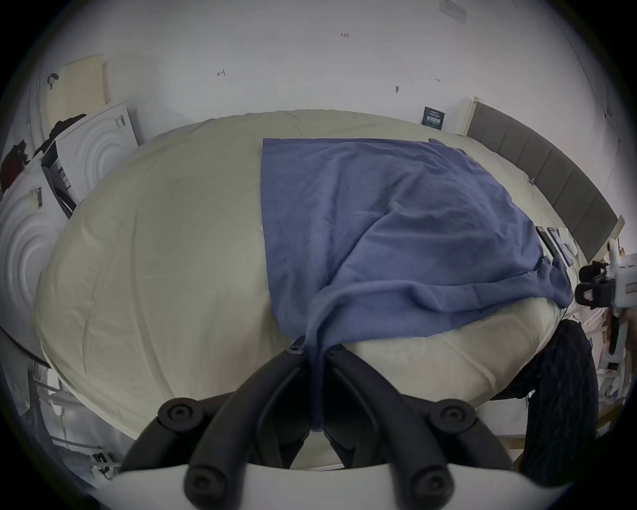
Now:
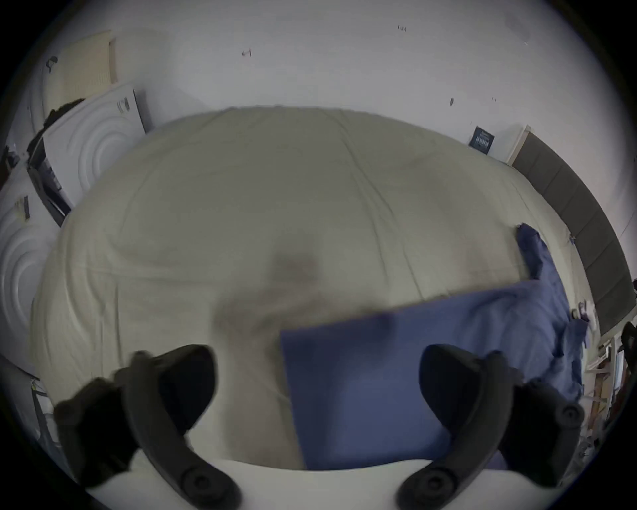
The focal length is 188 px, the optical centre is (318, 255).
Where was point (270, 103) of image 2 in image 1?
[243, 111]
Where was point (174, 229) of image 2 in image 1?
[181, 173]
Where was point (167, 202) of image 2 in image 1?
[174, 166]
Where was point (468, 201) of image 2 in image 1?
hidden
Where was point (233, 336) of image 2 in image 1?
[212, 196]
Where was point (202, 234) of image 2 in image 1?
[199, 170]
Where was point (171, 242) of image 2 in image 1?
[179, 177]
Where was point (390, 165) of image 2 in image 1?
[323, 132]
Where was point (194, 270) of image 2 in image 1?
[194, 182]
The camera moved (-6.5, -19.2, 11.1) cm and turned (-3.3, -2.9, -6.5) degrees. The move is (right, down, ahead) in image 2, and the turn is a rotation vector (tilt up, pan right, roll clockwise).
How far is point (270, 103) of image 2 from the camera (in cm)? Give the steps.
Same point in image 1: (243, 111)
Lens distortion: too large to triangulate
Depth ~ 64.5 cm
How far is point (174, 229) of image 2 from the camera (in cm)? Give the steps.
Same point in image 1: (181, 173)
Lens distortion: too large to triangulate
Depth ~ 20.2 cm
